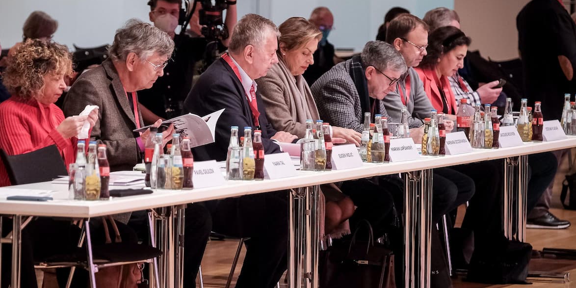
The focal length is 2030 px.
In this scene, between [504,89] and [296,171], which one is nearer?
[296,171]

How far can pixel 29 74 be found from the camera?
7.39m

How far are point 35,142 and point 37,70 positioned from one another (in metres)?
0.28

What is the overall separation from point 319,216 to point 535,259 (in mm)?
3370

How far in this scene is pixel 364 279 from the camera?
9142 mm

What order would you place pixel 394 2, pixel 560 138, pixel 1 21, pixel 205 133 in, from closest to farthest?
pixel 205 133
pixel 560 138
pixel 1 21
pixel 394 2

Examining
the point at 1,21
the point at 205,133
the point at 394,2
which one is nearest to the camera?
the point at 205,133

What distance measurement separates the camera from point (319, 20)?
1603 centimetres

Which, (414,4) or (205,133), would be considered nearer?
(205,133)

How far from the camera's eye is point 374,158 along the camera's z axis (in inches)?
333

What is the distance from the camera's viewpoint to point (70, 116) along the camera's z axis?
7.84m

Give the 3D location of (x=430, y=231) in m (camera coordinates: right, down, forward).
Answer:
(0.67, 0.41, 9.60)

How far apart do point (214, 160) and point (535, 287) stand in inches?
131

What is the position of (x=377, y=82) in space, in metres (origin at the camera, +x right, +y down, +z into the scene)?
(0.43, -0.30, 9.92)

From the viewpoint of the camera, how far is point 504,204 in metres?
10.6

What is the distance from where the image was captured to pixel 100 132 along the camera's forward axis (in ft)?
25.7

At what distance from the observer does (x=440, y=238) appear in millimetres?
10004

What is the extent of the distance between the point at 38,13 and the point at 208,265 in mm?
2001

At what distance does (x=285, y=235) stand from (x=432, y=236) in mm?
1324

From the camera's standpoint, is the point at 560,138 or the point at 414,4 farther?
the point at 414,4

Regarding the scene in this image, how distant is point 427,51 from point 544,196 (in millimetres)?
2961

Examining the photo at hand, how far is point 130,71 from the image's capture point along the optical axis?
800 centimetres

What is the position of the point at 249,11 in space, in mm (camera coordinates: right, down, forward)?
(-361, -1242, 19031)
